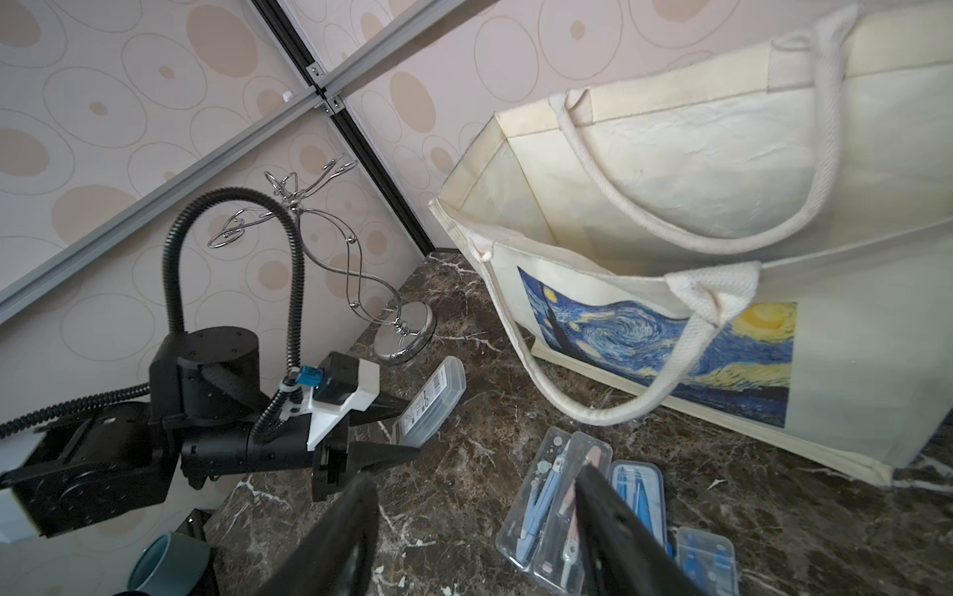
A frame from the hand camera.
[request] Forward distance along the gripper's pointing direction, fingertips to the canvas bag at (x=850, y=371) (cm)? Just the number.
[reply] 10.1
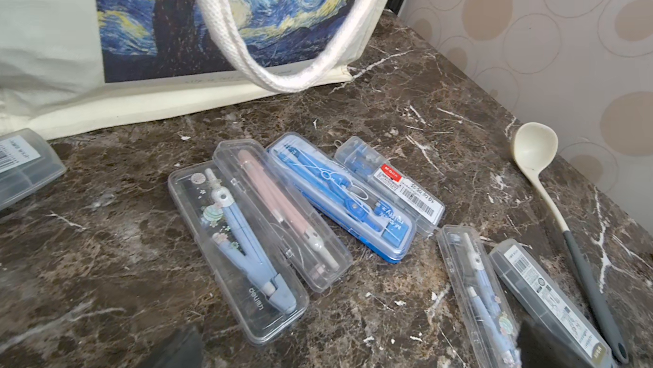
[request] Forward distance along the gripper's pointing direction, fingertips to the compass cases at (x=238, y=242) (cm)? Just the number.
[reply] 12.2
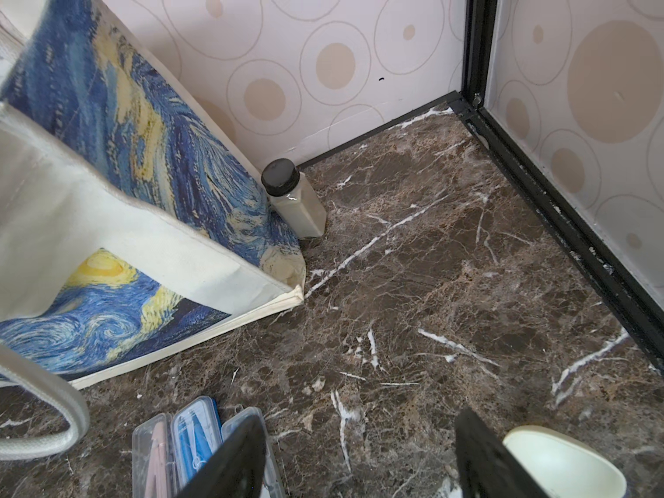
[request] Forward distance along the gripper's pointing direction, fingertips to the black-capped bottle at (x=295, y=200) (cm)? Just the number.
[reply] 27.0
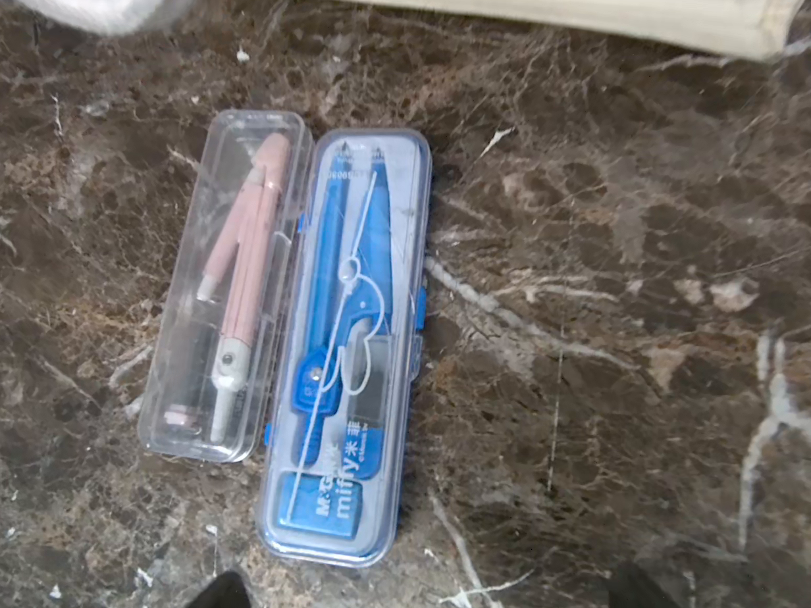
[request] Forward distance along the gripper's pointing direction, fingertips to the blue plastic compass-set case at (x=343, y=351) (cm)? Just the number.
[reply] 8.2
